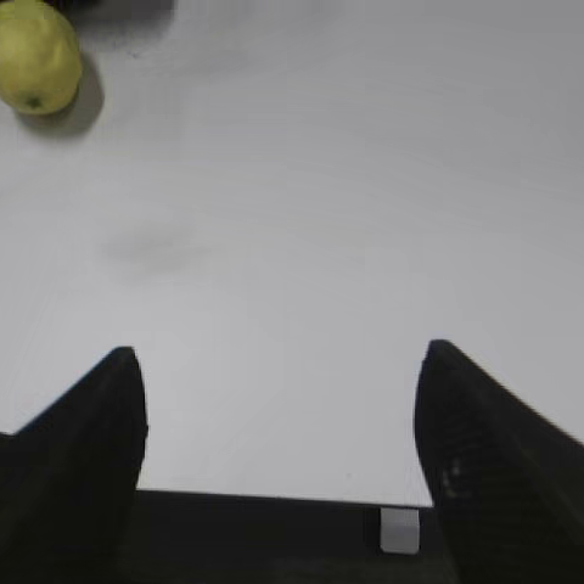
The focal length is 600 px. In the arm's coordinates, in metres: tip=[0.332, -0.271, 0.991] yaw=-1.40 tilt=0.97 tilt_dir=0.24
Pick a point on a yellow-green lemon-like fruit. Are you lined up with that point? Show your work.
Yellow-green lemon-like fruit: at (28, 43)
Where the gripper would land if lowered vertically: (322, 532)
Error right in the image ≈ -0.163 m
Error up in the image ≈ 0.272 m
Image right, in the arm's axes = (cos(yaw), sin(yaw)) = (cos(-1.40), sin(-1.40)) = (0.170, -0.985)
Image up, in the arm's axes = (-sin(yaw), cos(yaw)) = (0.985, 0.170)
Move = error right × image right + error up × image up = -0.163 × (0.170, -0.985) + 0.272 × (0.985, 0.170) = (0.240, 0.207) m
New position = tip + move = (0.332, -0.271) + (0.240, 0.207) = (0.572, -0.064) m
Length of the move = √(0.240² + 0.207²) = 0.317 m
Lined up (within 0.02 m)? 0.317 ≥ 0.02, so no
